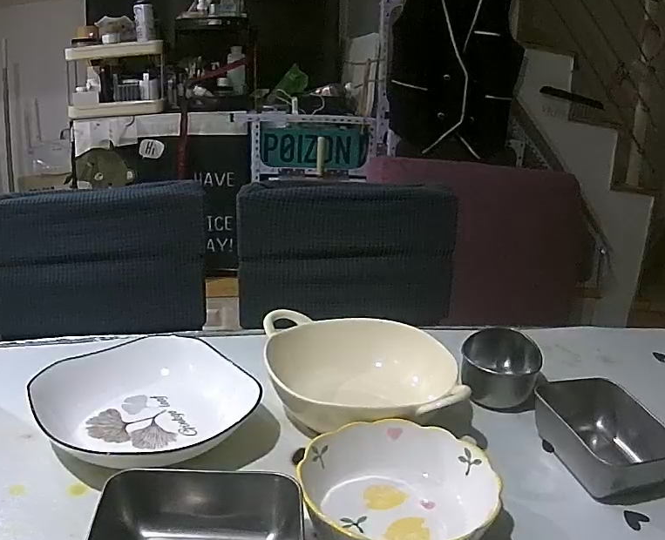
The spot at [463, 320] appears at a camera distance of 219 cm.
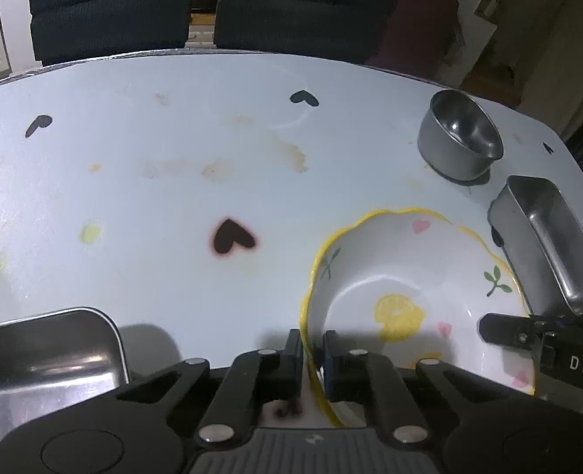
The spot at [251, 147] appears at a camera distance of 25 cm.
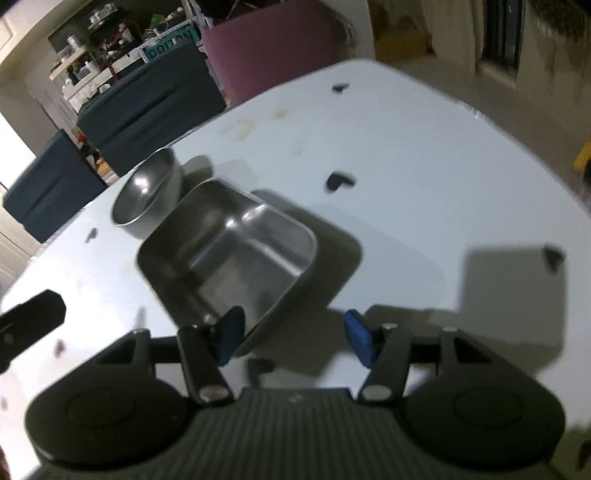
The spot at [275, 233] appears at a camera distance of 19 cm.
